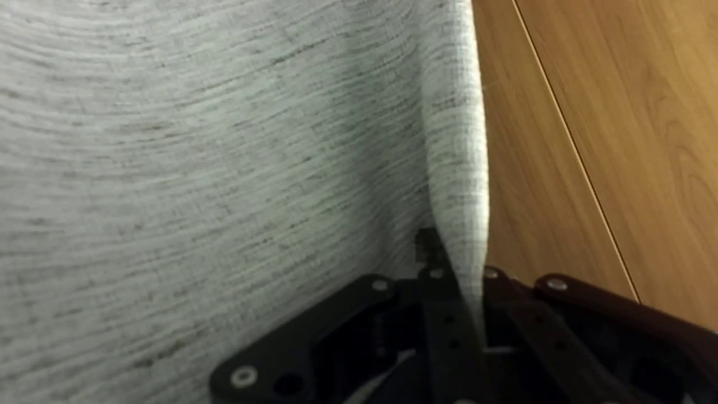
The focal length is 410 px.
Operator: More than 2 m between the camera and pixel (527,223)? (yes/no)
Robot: no
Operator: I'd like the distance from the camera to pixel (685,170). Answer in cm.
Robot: The depth is 78.5 cm.
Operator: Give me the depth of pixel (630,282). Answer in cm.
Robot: It's 87.8 cm away.
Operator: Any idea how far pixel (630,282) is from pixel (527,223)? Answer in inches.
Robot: Just about 9.5 in.
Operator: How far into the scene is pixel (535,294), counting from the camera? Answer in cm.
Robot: I'd say 12.1 cm.
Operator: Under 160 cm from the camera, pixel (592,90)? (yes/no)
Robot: yes
